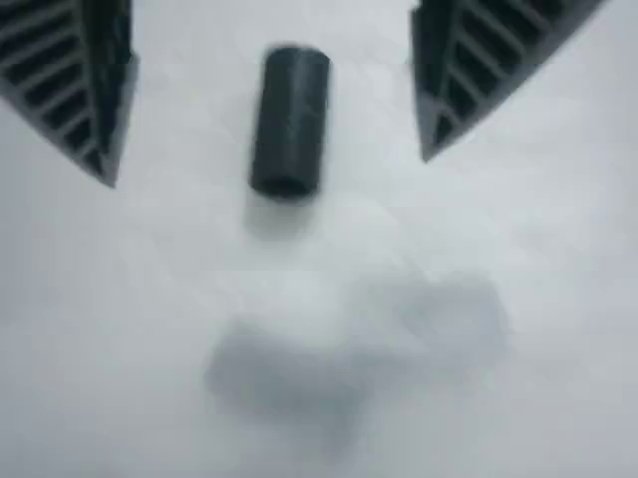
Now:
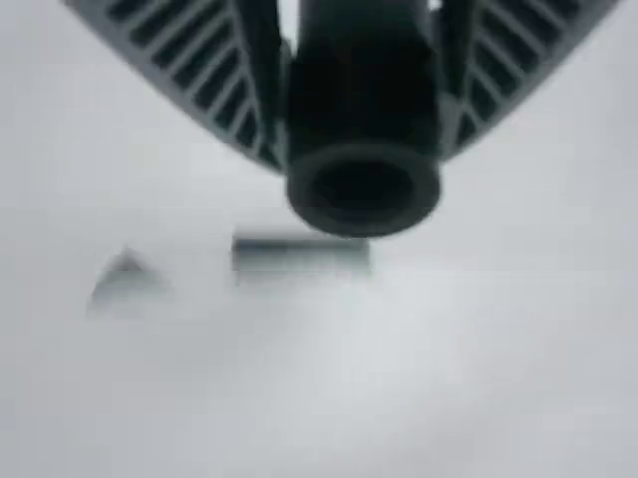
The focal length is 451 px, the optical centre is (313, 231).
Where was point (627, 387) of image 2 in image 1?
[585, 318]
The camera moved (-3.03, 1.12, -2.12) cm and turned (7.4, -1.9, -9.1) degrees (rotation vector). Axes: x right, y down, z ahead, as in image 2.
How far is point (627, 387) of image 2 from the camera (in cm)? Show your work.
In image 1: (585, 318)
Lens distortion: small
With the camera's turn undone = (585, 318) rotated by (-7.4, 1.9, 9.1) degrees = (594, 429)
Parallax in y = 429 - 387 = 42 px
Pixels from centre = 429 - 231 = 198 px
Depth = (focal length * move down - pixels from centre * move ahead) / parallax = (451 * 1.12 - 198 * (-2.12)) / 42 = (505.12 - (-419.76)) / 42 = 924.88 / 42 = 22.0 cm
